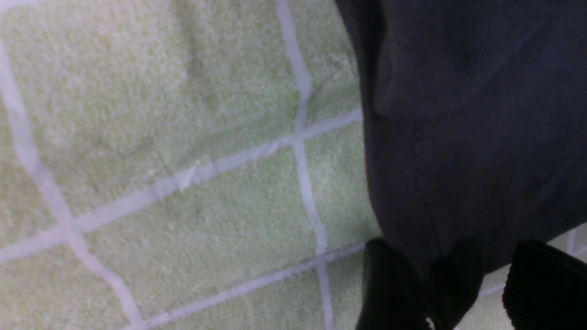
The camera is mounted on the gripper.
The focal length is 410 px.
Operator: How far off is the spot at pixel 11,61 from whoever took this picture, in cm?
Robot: It's about 6.7 centimetres away.
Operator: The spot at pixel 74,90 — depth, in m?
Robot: About 0.071 metres.
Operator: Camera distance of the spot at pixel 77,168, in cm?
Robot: 7.9 centimetres.
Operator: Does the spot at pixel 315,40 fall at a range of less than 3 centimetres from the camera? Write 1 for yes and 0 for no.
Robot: 0
